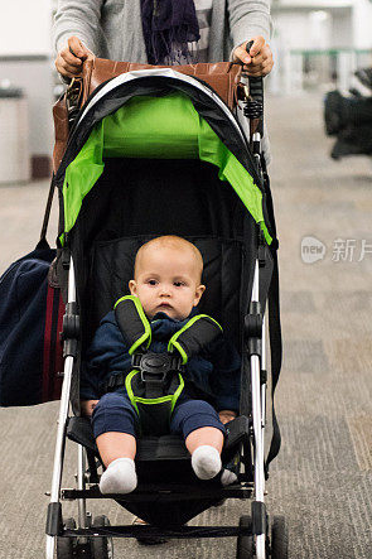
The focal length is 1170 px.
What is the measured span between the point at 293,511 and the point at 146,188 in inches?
34.1

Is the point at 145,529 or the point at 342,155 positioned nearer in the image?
the point at 145,529

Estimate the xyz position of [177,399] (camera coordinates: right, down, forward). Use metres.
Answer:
(-0.02, 0.21, 2.06)

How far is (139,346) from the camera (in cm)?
211

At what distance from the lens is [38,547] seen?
2.48 m

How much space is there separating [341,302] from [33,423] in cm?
206

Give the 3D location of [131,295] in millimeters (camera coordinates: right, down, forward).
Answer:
(-103, 31, 2209)

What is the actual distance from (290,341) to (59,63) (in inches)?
93.4

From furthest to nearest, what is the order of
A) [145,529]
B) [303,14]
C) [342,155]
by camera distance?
[303,14] > [342,155] > [145,529]

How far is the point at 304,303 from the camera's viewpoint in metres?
5.08

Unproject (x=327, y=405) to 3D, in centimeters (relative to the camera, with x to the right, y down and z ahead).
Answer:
(43, 38, 353)

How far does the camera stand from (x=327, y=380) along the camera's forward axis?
12.5ft

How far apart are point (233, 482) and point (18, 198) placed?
24.1ft

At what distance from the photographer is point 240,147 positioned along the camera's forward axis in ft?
6.93

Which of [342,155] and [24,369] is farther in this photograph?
[342,155]

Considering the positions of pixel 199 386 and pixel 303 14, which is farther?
pixel 303 14

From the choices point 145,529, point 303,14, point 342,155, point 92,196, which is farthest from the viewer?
point 303,14

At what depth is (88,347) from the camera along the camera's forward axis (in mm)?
2224

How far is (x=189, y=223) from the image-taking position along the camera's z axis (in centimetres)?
232

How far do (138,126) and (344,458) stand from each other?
4.15 ft

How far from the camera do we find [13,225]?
24.6ft

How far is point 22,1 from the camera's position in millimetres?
10724

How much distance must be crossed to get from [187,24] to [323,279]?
346 centimetres
